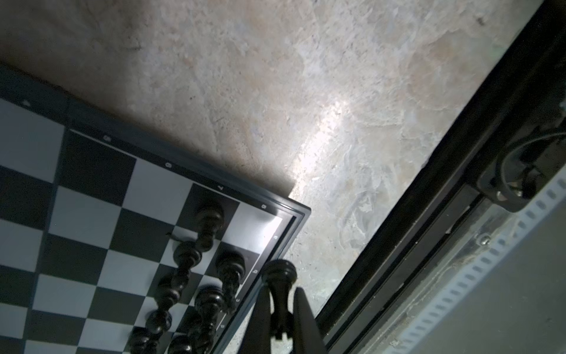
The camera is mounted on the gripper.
Q1. Tell me how far into the scene the surface at 191,40 sits, measured from the camera. Measure in inches.
A1. I'd estimate 3.9 inches.

Q2. Find the distance between the surface at 282,237 and the camera. Measure in inches.
A2. Estimated at 5.0 inches.

Q3. the depth at the surface at 266,126 in inches?
A3. 4.7 inches or so.

Q4. Looking at this photo, what's the depth of the surface at 186,101 in inches?
A4. I'd say 4.3 inches.

Q5. What's the z-distance of the surface at 272,118 from the camera in inches?
A5. About 4.7 inches from the camera.

Q6. Depth of the surface at 380,110 from the viewer in inches?
A6. Roughly 5.1 inches from the viewpoint.

